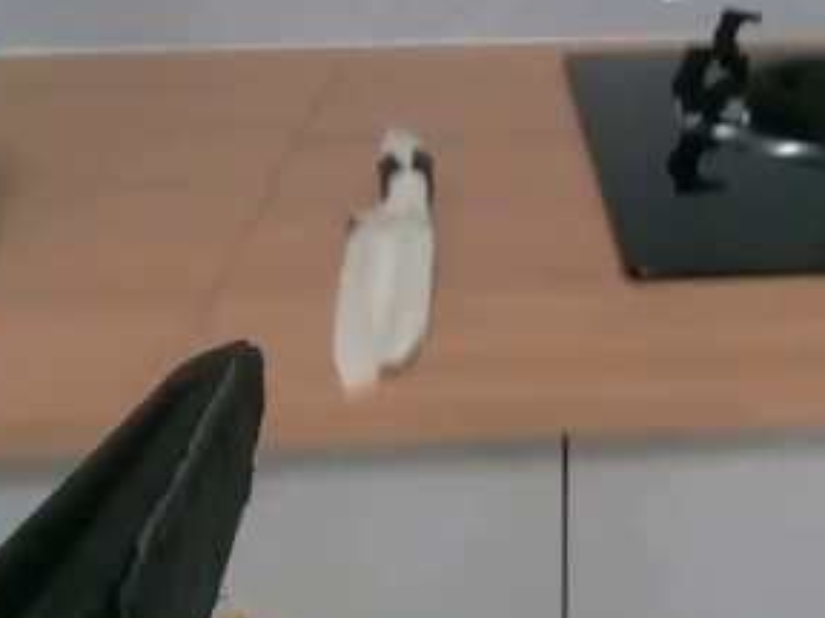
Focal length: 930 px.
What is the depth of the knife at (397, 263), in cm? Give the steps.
Real size ≈ 3.8 cm
Edges: (343, 257), (434, 268)
Size in the image = √((434 − 343)² + (268 − 257)²) = 92 px
Depth = focal length × real size / size in the image = 930 × 3.8 / 92 = 38.4 cm
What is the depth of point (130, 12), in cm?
81.9
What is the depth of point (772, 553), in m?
0.466
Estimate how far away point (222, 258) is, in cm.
42.2
